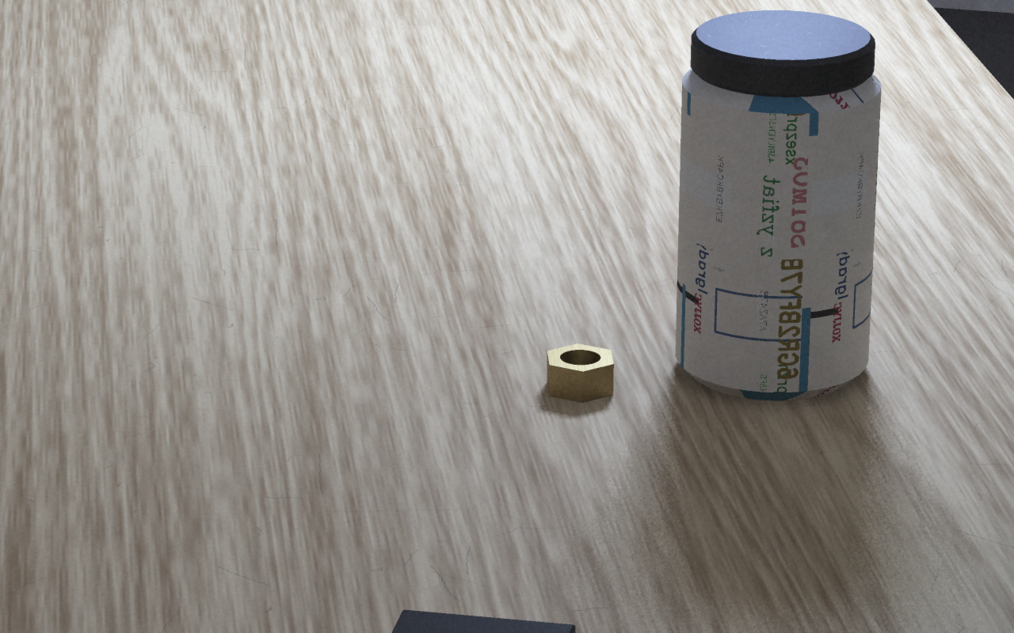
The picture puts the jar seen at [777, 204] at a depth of 1.30 metres.
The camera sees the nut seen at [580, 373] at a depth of 1.32 metres.
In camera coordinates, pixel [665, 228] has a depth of 1.52 metres.
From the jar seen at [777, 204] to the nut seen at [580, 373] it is 0.10 metres.
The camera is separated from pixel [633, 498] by 1.24 metres.
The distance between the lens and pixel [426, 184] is 1.57 metres.
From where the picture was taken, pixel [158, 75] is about 1.73 metres away.
